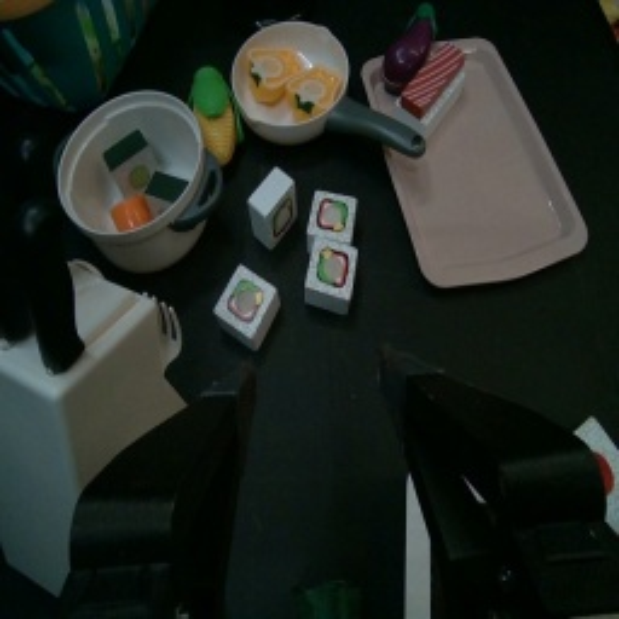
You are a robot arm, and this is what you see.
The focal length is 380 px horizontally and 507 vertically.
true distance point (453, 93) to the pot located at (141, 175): 312 mm
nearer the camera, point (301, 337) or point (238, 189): point (301, 337)
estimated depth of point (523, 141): 380 mm
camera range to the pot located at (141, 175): 334 mm
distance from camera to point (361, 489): 280 mm
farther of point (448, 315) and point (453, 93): point (453, 93)
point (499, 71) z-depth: 406 mm
